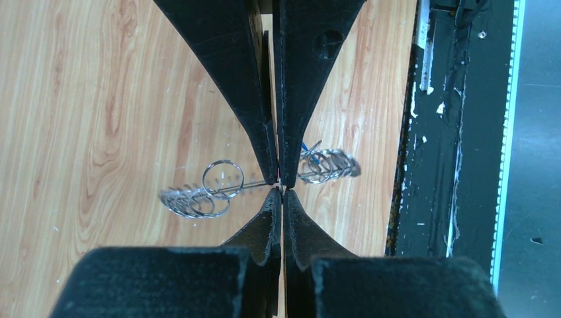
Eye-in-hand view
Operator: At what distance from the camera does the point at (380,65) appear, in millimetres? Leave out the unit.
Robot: 360
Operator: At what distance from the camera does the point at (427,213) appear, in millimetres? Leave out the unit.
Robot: 352
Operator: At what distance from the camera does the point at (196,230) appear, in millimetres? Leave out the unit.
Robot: 354
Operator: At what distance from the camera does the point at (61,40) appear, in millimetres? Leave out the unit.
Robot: 365
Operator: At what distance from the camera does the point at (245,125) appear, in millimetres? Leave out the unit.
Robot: 105
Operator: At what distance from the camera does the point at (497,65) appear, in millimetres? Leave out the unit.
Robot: 356
